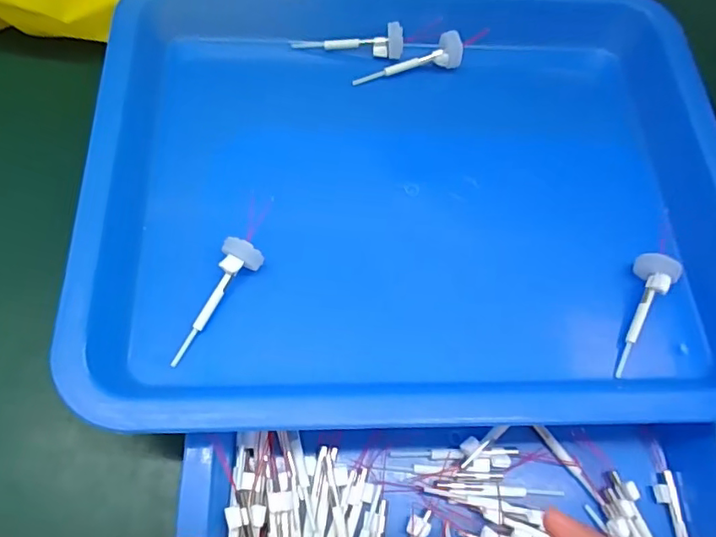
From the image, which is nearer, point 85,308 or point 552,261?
point 85,308

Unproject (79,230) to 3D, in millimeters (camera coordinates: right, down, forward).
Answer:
(-127, -17, 246)

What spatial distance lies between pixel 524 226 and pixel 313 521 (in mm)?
197

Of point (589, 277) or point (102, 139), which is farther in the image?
point (589, 277)

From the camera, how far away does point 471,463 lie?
0.28m

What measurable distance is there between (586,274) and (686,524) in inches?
5.13

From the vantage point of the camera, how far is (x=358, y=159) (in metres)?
0.33

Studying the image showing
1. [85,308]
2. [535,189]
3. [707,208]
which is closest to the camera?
[85,308]

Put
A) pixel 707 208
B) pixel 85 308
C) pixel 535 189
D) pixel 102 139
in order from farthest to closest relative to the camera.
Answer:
1. pixel 535 189
2. pixel 707 208
3. pixel 102 139
4. pixel 85 308

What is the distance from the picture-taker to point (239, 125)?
316 mm

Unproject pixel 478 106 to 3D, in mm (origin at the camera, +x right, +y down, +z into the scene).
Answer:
(74, -99, 344)

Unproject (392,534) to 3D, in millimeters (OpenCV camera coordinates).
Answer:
(16, 126, 263)

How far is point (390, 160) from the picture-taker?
0.34 meters

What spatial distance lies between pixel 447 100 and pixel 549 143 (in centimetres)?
6.6

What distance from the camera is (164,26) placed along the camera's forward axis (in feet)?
1.01

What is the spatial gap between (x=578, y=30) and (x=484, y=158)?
3.79 inches

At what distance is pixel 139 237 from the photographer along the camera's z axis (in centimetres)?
27.4

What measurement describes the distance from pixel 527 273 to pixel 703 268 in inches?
3.37

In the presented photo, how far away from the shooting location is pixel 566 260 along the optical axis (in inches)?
12.30

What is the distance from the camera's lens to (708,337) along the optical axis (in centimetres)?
28.5

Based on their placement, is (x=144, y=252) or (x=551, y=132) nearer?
(x=144, y=252)

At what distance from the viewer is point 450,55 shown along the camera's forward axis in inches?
13.22

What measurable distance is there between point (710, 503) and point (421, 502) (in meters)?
0.14
